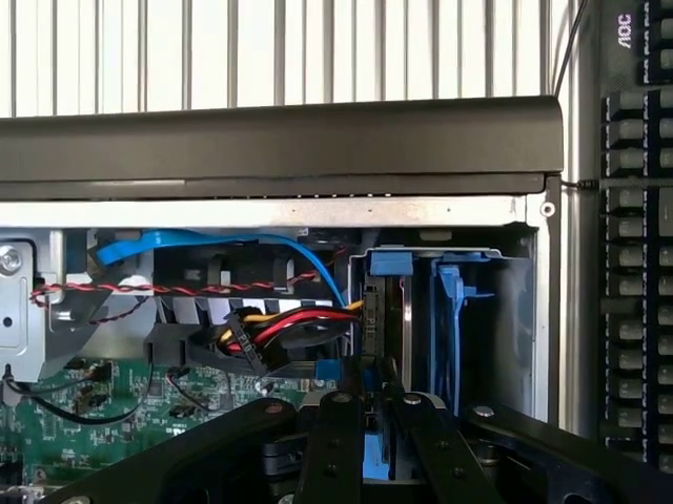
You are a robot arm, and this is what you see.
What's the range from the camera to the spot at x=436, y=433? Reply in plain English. The camera sees the spot at x=436, y=433 at a depth of 8.8 cm.
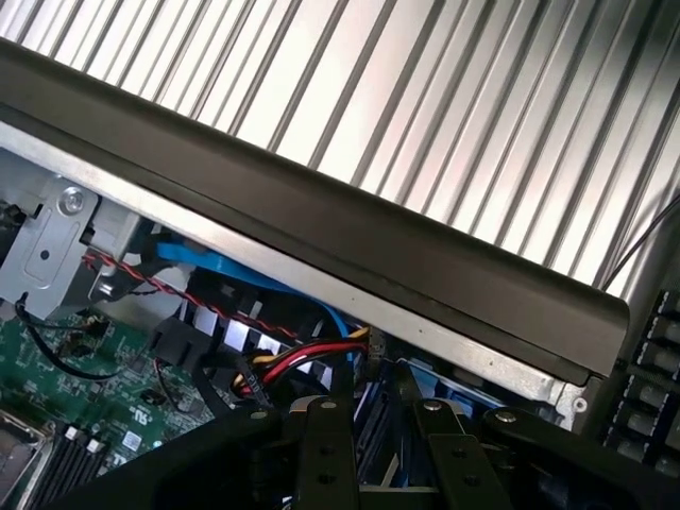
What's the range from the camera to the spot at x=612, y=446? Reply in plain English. The camera sees the spot at x=612, y=446 at a depth of 27.2 cm.
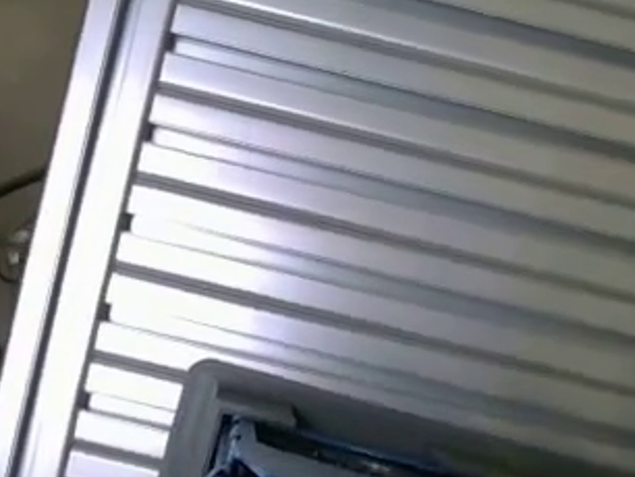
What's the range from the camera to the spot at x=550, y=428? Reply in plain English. The camera sees the spot at x=550, y=428 at a depth of 36.4 cm.
